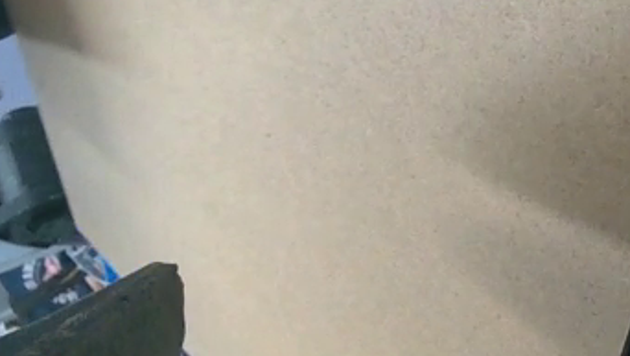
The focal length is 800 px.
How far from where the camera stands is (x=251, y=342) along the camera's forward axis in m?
0.294

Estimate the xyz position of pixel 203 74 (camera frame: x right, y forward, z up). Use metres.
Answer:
(-0.031, 0.233, 0.029)

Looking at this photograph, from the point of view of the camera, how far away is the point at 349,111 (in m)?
0.177

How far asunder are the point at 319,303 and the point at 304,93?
7.0 centimetres

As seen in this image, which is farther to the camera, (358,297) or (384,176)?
(358,297)

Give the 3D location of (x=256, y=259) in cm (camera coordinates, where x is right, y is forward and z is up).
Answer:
(-1.7, 25.8, -2.6)

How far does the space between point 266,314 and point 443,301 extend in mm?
106

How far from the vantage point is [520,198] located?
0.140 m

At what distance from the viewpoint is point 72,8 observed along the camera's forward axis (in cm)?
30.4

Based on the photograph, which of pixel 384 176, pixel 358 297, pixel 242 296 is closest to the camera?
pixel 384 176

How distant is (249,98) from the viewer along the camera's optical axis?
21.5cm

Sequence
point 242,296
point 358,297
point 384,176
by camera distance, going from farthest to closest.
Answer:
point 242,296 → point 358,297 → point 384,176

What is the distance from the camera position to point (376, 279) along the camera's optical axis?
0.649 feet

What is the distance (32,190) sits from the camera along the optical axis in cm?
52.8

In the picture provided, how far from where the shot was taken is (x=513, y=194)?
14.2 cm

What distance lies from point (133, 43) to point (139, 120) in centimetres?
3.8

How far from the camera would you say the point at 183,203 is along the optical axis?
0.971 feet

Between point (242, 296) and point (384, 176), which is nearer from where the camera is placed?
point (384, 176)

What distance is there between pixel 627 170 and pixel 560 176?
0.014 meters

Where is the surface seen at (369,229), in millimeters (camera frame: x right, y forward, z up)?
(13, 190, -12)

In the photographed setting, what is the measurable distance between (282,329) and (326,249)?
0.059m
